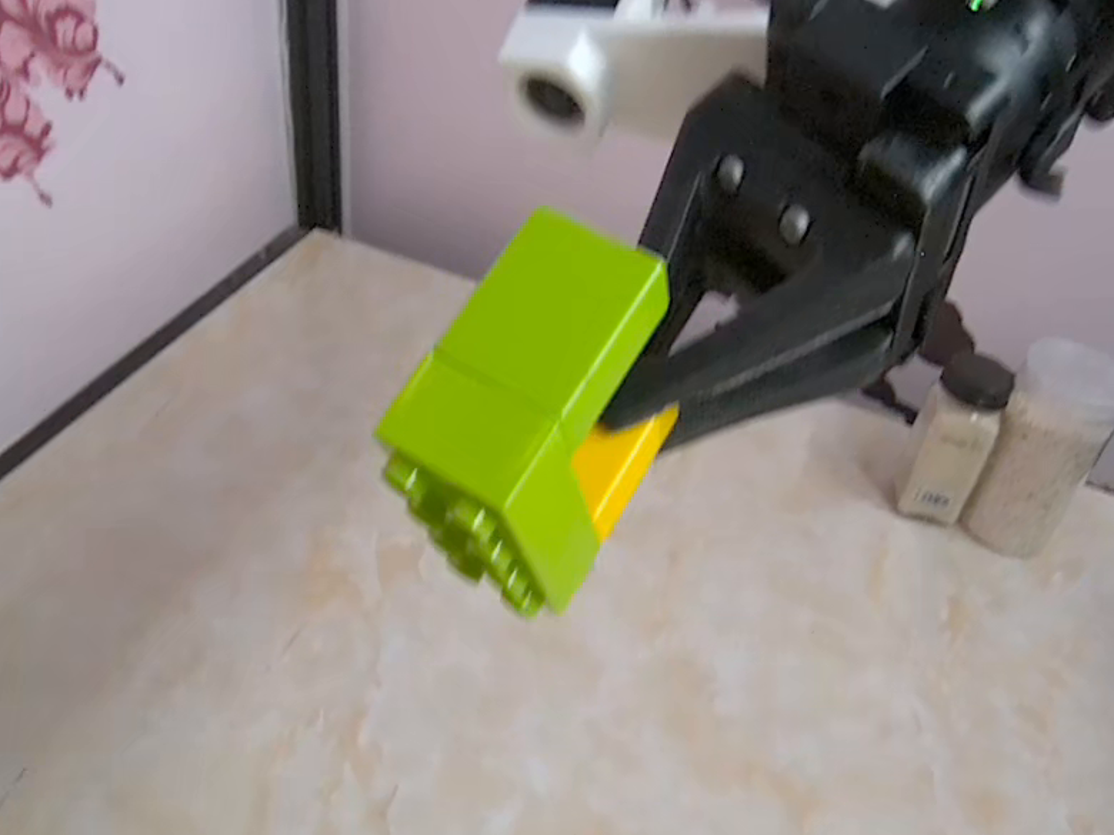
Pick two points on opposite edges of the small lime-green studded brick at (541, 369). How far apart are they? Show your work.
Physical span ≈ 7.0 cm
Edge pixels: (454, 565), (601, 236)
Apparent span = sqrt((601 - 454)^2 + (565 - 236)^2) = 360 px
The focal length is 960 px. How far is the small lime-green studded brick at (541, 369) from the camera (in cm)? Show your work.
Depth = focal length * physical span / apparent span = 960 * 7.0 / 360 = 18.7 cm
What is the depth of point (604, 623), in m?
0.554
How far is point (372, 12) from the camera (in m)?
0.781
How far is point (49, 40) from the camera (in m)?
0.574
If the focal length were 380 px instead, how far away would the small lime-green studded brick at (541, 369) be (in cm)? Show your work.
Depth = focal length * physical span / apparent span = 380 * 7.0 / 360 = 7.4 cm
